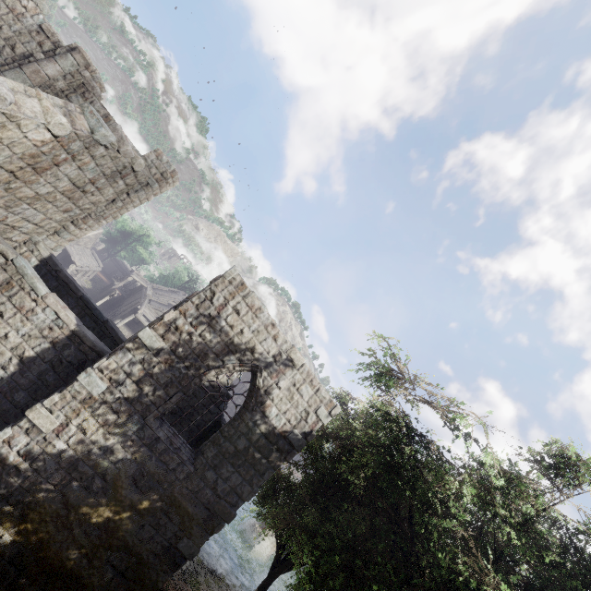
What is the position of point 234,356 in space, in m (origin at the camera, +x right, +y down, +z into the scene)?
(-1.87, 1.87, 9.02)

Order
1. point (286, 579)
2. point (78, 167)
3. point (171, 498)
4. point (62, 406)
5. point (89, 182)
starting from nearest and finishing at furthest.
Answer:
point (62, 406)
point (171, 498)
point (78, 167)
point (89, 182)
point (286, 579)

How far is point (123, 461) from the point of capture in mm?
7965

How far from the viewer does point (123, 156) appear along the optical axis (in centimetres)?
1003

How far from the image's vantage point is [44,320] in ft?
27.8

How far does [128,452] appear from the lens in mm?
8016

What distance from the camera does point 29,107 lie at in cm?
666

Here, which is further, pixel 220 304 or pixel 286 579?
pixel 286 579

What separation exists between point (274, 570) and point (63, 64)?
73.8 ft

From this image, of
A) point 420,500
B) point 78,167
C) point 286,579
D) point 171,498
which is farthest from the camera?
point 286,579

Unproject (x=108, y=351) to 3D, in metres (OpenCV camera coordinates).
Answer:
(-5.77, 1.73, 9.12)

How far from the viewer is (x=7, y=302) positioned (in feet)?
26.8

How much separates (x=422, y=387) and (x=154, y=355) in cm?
706

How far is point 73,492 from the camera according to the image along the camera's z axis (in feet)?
24.8

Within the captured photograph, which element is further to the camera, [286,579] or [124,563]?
[286,579]

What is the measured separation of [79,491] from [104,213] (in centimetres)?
989

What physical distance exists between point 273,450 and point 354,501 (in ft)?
8.96

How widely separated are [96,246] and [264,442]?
7307 centimetres

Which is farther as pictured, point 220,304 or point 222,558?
point 222,558

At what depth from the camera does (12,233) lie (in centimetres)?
1002

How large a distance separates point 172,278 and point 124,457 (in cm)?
4803

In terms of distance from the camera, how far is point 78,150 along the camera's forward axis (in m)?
8.51

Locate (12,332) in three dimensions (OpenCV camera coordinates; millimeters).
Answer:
(-7857, 1038, 8203)
